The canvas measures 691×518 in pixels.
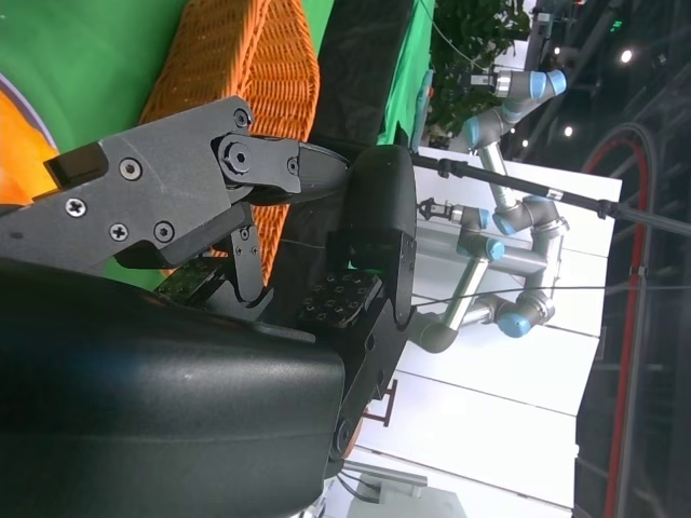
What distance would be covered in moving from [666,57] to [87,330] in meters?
4.489

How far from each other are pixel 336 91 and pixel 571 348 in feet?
4.895

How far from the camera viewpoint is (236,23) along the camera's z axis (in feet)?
1.033

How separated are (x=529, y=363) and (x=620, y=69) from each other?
12.011 ft

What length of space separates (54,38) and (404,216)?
248 millimetres

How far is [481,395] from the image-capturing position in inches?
72.28

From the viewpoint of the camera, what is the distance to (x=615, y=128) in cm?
397.0

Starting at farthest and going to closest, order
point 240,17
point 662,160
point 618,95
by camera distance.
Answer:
point 618,95 → point 662,160 → point 240,17

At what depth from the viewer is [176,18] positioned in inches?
14.03

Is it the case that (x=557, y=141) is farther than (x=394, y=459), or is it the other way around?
(x=557, y=141)

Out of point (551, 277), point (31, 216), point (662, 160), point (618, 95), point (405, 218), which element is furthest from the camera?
point (618, 95)

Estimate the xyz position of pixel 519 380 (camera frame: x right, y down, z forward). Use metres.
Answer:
(0.736, 0.534, 1.817)

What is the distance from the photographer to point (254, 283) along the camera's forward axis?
0.154 metres

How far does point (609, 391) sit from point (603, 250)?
260.2cm

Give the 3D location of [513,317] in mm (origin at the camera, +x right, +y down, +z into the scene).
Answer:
(606, 224, 1560)

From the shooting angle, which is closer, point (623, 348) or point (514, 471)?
point (514, 471)

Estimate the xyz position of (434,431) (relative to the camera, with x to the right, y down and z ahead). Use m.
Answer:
(0.355, 0.735, 1.771)

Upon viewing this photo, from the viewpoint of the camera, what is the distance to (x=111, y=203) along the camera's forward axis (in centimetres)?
8.6

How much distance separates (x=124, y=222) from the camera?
8.8 centimetres

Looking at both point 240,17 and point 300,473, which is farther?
point 240,17

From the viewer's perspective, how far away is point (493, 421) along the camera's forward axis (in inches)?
69.88

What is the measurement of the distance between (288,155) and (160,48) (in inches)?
11.29

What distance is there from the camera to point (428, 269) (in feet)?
6.255
